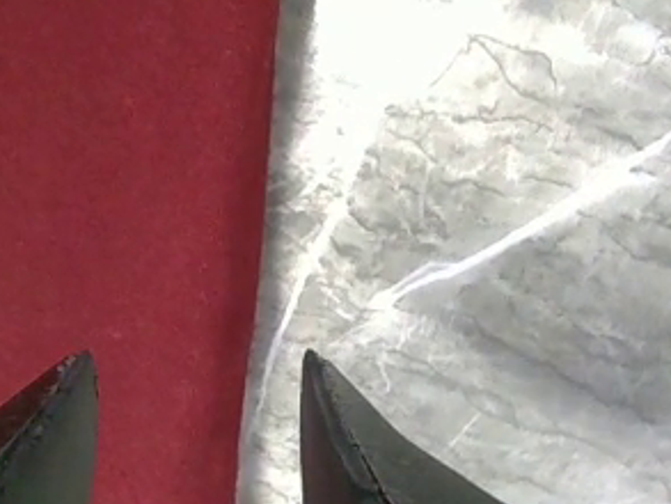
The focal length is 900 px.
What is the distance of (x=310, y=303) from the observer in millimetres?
201

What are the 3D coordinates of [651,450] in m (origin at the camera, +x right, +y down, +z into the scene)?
(0.064, 0.040, 0.190)

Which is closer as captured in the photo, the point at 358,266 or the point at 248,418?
the point at 358,266

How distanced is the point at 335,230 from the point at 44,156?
70 millimetres

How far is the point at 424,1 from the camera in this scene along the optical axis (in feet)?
0.550

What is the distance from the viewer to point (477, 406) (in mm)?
199

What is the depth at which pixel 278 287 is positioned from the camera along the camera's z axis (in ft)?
0.662

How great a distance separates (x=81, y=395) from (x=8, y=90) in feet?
0.317

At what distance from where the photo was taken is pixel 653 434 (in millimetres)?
189

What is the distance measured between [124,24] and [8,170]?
50mm

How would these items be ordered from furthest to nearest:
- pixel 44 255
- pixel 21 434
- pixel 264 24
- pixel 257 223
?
pixel 44 255 → pixel 257 223 → pixel 264 24 → pixel 21 434

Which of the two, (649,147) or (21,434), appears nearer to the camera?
(21,434)

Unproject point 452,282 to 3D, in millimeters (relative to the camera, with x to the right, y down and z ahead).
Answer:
(23, 6, 188)

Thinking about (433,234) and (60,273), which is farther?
(60,273)

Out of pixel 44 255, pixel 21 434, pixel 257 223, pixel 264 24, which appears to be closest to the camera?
pixel 21 434

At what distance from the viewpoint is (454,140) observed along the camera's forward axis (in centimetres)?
17.7

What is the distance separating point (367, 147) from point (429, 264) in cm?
2.7

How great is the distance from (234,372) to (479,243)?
0.061 meters

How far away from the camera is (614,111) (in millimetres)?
166

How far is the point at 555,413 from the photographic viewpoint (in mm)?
193

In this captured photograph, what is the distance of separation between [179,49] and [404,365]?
8.3 cm

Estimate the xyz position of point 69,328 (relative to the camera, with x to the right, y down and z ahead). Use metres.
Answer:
(-0.066, 0.019, 0.218)

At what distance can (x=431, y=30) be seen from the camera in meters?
0.169
